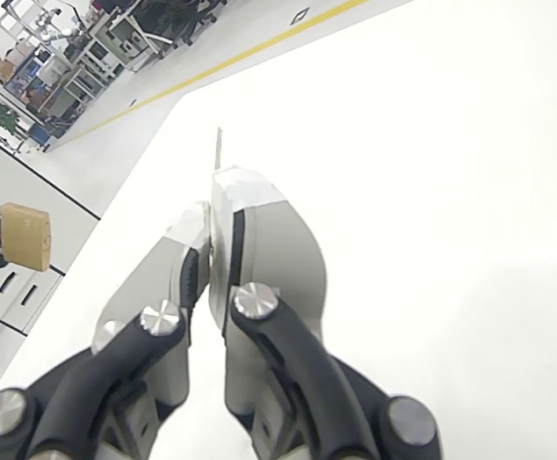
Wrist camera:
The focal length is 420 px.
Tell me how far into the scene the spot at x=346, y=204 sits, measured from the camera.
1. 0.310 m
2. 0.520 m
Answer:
1
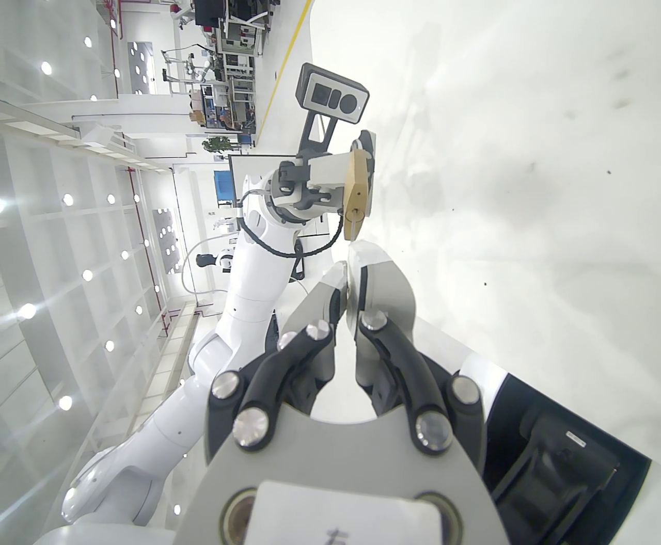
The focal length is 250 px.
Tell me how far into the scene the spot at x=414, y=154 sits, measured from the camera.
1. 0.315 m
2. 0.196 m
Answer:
1
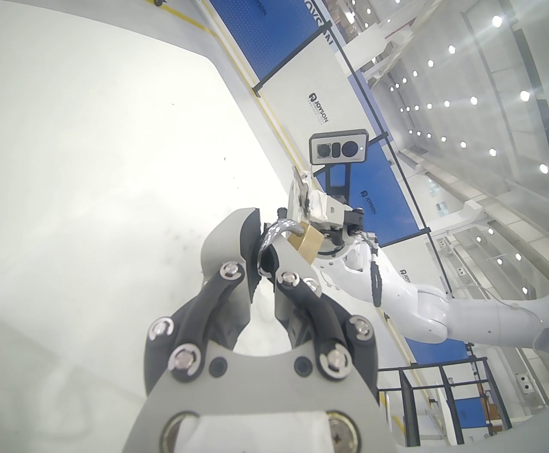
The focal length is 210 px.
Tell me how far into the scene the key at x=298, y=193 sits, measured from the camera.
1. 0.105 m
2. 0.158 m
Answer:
2
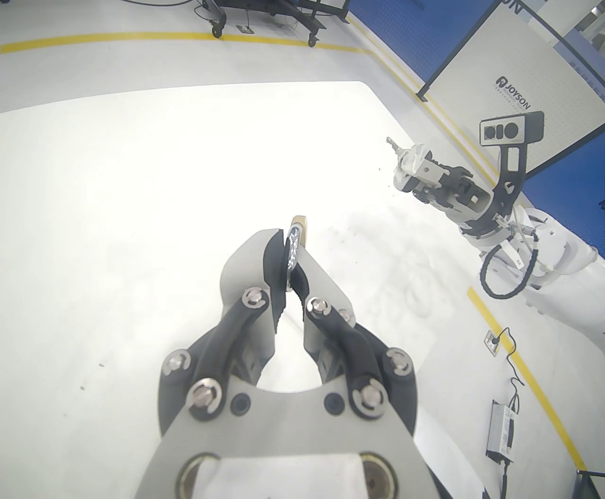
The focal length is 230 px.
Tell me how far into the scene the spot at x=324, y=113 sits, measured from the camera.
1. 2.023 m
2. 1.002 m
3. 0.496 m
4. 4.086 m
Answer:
3
